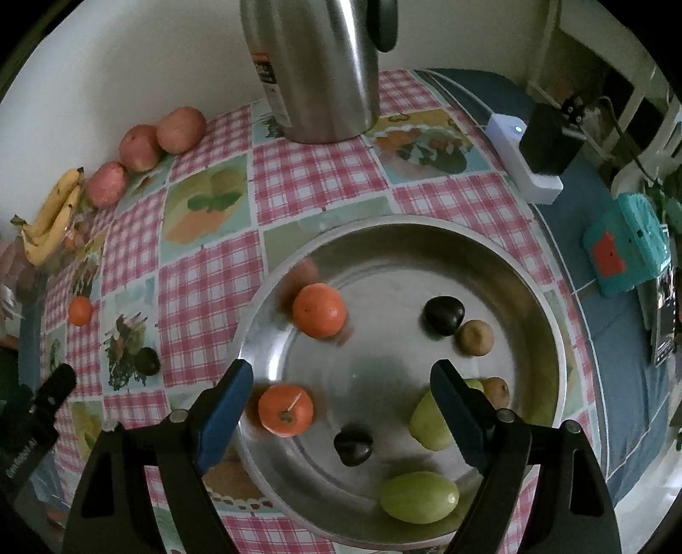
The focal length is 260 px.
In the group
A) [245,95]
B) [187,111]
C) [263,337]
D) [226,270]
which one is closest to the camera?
[263,337]

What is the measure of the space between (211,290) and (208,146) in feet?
0.70

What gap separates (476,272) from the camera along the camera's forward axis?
0.17 m

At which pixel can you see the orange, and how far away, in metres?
(319, 316), 0.162 metres

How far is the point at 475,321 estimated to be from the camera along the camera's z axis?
0.16 m

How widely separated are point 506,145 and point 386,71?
22.9cm

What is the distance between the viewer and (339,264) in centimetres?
18.4

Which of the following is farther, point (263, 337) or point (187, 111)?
point (187, 111)

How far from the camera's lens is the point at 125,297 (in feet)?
0.73

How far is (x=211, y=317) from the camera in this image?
0.660 feet

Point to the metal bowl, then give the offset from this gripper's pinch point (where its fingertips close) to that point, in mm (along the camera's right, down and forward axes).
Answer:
(383, 366), offset (29, 14, 46)

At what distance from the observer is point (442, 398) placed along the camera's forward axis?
9.5cm

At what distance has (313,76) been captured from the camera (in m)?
0.17

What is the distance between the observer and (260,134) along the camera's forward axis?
267 millimetres

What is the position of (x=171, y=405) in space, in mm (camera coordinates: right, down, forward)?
(-151, 101, 182)

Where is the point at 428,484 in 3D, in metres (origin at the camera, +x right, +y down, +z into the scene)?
(0.054, 0.117, 0.121)

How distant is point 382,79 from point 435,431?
42.1cm

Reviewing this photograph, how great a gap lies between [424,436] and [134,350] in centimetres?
27.1

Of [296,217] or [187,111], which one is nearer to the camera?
[296,217]
